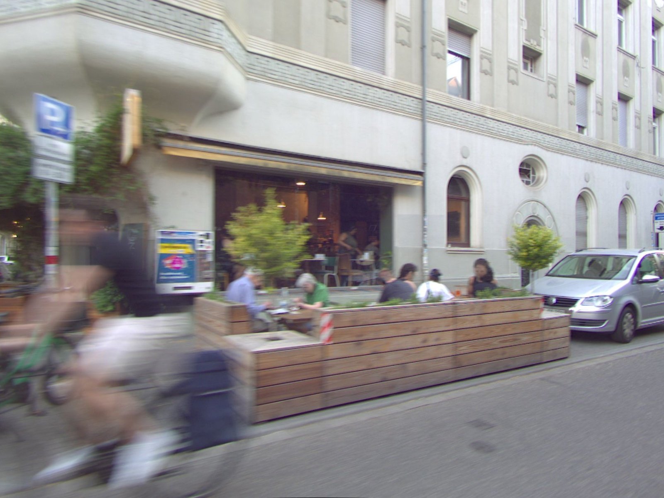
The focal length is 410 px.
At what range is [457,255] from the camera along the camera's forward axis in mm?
10858

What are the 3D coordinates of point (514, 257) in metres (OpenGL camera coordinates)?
(2.73, -0.13, -6.20)

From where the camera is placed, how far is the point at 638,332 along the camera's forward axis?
7.72 m

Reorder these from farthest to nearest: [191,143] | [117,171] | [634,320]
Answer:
1. [634,320]
2. [191,143]
3. [117,171]

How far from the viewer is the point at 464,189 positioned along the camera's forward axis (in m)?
11.7

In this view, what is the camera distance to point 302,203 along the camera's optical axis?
15750 mm

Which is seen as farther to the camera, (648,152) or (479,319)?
(648,152)

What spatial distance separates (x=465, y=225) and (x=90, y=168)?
362 inches

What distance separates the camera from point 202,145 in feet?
23.0

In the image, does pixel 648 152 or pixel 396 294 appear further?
pixel 648 152

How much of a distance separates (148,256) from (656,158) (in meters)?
21.5

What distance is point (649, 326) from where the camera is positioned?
27.1 ft

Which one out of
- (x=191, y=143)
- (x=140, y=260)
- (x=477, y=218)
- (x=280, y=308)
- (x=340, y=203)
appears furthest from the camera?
(x=340, y=203)

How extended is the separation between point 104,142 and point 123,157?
0.34 metres

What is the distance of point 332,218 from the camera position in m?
13.7

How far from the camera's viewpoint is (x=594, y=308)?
23.3ft

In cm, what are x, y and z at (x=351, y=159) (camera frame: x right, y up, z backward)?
(43, 188, -890)

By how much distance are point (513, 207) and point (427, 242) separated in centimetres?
368

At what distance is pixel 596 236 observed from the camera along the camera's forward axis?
14856 mm

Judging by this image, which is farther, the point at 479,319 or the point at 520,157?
the point at 520,157

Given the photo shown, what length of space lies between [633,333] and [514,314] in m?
3.91

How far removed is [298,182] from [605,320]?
968 cm

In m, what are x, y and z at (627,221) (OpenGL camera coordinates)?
(11.63, 1.02, -16.42)
